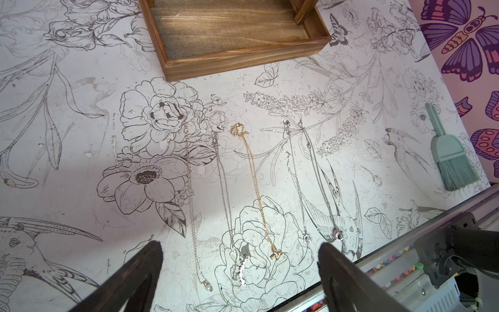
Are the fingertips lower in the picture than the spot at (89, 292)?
nope
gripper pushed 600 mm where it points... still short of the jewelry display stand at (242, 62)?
nope
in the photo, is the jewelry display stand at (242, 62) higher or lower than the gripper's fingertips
higher
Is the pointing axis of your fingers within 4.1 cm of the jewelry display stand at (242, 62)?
nope
